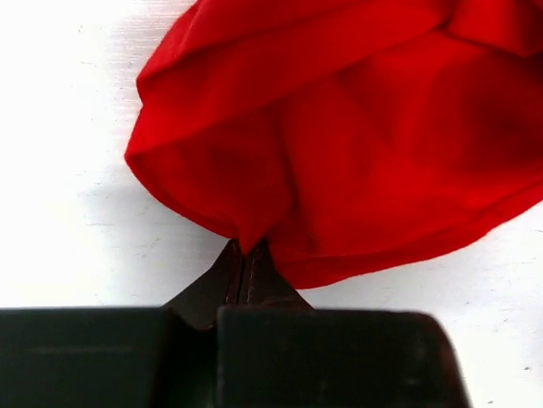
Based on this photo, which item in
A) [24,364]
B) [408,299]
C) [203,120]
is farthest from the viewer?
[408,299]

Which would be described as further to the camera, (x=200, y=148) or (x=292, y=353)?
(x=200, y=148)

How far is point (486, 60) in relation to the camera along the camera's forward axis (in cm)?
10.8

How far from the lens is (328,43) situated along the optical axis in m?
0.10

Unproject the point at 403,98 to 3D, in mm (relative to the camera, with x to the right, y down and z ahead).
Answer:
(39, -31, 107)

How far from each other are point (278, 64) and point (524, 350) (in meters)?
0.21

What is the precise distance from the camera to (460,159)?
129mm

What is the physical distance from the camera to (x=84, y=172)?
129mm

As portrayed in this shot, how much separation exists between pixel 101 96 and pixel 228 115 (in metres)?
0.05

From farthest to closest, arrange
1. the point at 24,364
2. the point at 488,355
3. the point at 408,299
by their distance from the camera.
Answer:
the point at 488,355 > the point at 408,299 > the point at 24,364

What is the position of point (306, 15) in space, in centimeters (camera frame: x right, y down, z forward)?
(0.9, -4.7, 9.1)

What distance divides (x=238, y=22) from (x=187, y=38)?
14mm

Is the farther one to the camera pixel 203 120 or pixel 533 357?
pixel 533 357

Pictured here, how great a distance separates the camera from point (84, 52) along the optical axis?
10.8 cm

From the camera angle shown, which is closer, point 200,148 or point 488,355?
point 200,148

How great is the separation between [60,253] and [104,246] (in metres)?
0.02

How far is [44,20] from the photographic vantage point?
103mm

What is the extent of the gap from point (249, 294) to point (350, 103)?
0.210 feet

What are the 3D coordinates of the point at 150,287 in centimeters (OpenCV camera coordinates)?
(-5.4, 3.7, 16.0)

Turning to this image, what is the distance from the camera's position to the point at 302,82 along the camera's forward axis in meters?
0.10

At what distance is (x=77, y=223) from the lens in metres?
0.14

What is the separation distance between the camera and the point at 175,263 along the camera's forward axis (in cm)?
15.4

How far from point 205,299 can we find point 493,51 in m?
0.11
